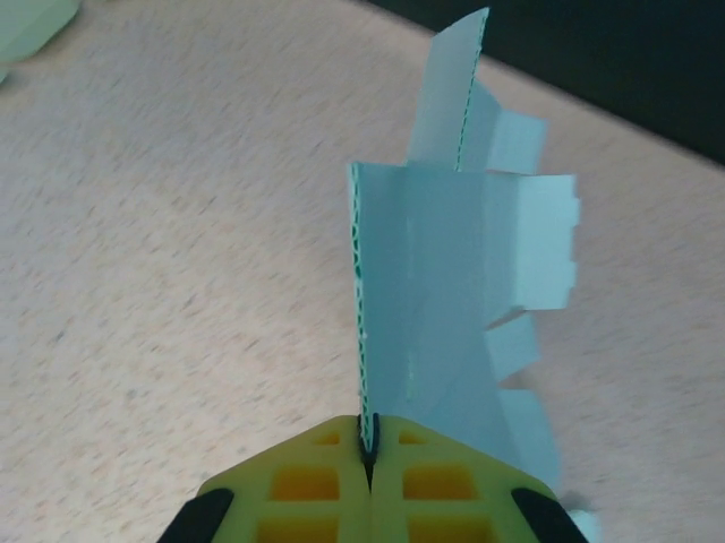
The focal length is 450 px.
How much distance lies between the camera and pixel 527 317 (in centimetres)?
36.0

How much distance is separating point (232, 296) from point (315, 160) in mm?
137

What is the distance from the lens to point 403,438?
0.08 m

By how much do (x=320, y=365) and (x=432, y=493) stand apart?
0.25 meters

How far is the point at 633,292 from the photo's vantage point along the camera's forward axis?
38.7 centimetres

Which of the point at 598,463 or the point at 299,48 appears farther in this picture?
the point at 299,48

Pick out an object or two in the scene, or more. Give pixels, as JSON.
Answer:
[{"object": "paper box", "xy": [442, 317]}]

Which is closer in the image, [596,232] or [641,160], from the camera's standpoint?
[596,232]

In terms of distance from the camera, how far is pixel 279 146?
1.234 ft

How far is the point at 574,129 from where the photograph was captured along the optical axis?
0.44m

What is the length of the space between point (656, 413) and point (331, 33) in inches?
17.52

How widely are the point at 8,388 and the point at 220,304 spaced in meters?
0.14

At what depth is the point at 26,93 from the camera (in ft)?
1.16

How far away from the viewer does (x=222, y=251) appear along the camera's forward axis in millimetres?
336

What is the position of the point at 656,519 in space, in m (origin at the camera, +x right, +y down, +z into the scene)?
(0.214, 0.179, 0.322)

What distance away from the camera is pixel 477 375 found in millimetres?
333

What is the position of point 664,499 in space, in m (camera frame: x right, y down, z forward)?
(0.224, 0.167, 0.328)

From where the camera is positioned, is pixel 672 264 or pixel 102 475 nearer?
pixel 102 475
